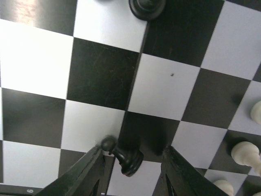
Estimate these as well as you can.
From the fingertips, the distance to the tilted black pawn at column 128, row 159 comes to 0.5 cm.
